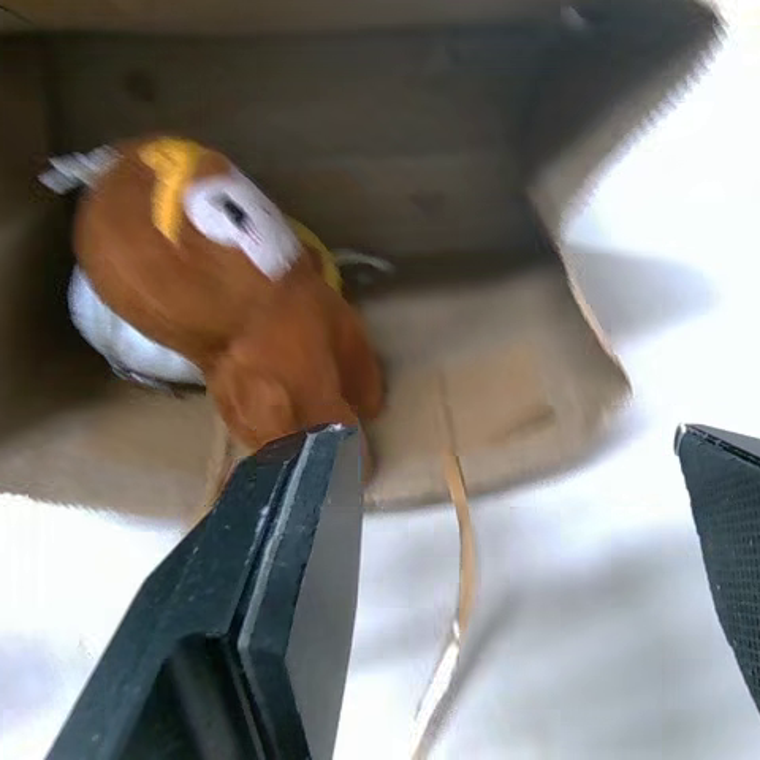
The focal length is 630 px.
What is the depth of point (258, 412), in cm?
16.7
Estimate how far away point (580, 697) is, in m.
0.159
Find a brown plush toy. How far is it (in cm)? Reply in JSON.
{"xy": [197, 276], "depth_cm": 16.5}
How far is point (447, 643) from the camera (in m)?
0.168
